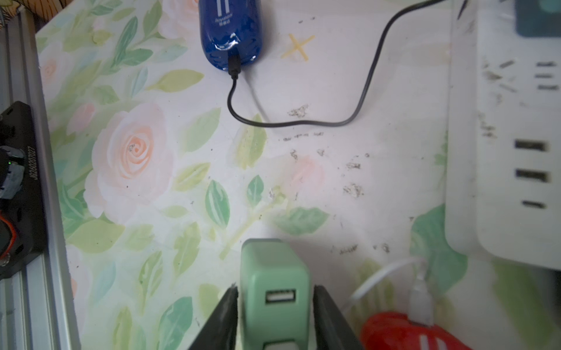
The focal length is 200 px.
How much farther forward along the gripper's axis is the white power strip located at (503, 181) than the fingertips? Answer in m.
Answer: Roughly 0.022m
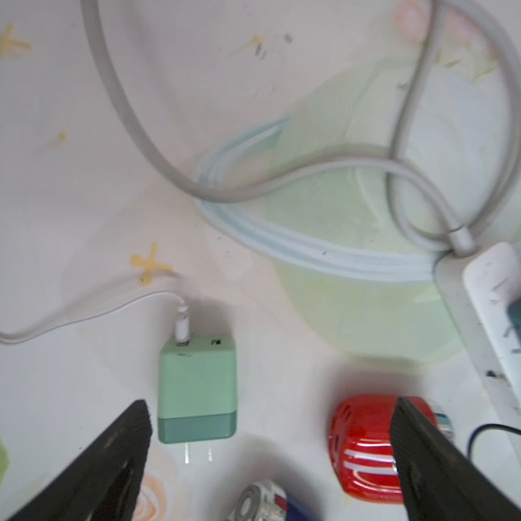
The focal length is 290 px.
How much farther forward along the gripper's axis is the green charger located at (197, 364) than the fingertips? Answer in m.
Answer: Roughly 0.049m
